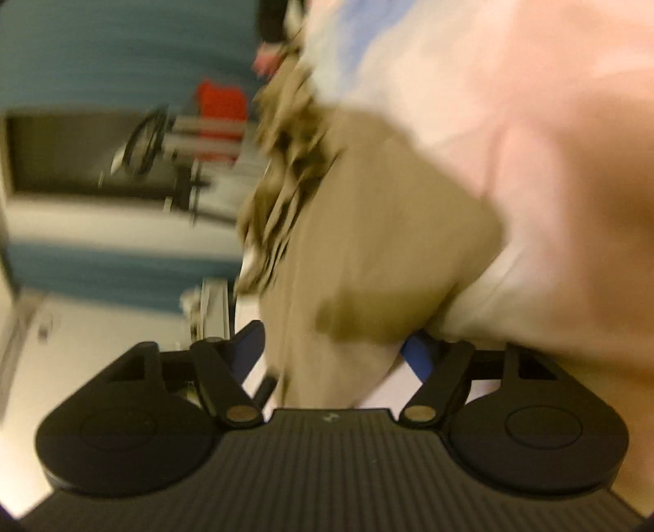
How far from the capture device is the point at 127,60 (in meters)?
0.938

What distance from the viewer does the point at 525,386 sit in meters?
0.054

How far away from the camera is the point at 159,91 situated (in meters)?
1.086

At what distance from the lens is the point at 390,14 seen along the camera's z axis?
0.532 ft

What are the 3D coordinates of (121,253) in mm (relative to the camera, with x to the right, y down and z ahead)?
(-1297, 19, 1541)

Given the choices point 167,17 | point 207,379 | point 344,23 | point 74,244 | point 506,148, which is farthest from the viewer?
point 74,244

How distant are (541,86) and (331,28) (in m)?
0.261

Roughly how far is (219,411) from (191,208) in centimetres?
112.6

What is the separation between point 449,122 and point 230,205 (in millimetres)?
1669

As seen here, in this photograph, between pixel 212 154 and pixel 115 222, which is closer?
pixel 212 154

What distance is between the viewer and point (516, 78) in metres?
0.088

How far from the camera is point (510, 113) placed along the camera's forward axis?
0.306ft

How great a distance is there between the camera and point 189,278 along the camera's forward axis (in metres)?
1.744

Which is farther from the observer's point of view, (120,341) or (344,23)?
(120,341)

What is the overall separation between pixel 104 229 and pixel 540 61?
204.8cm

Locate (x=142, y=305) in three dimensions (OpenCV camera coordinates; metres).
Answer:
(-1.287, 0.377, 1.743)

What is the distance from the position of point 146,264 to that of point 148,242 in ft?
0.450

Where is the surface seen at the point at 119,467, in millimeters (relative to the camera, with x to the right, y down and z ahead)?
(-38, 39, 33)

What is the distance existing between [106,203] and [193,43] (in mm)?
1091

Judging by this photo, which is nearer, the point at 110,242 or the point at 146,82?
the point at 146,82

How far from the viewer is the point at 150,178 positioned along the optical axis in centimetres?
154.8

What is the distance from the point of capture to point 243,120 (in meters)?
1.034

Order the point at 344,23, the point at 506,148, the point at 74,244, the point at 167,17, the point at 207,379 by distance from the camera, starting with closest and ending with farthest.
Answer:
the point at 207,379 < the point at 506,148 < the point at 344,23 < the point at 167,17 < the point at 74,244
